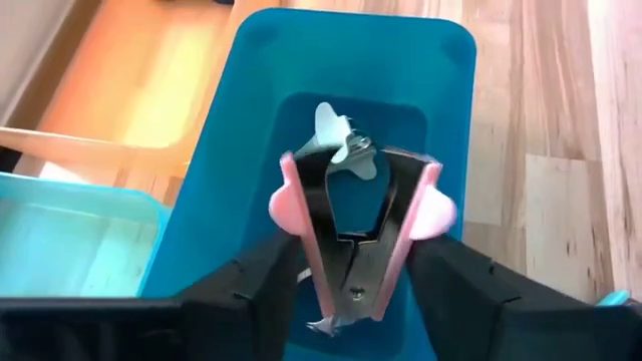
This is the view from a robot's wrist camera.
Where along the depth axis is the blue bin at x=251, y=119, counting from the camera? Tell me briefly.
Maybe 7.9 inches.
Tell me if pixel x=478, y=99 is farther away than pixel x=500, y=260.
yes
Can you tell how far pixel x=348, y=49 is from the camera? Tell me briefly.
7.6 inches or so.
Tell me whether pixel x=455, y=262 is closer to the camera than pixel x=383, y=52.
yes
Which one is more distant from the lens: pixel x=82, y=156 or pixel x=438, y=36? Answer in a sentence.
Pixel x=82, y=156 is further.
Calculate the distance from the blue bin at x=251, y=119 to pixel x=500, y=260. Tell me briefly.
Close to 6.7 inches.
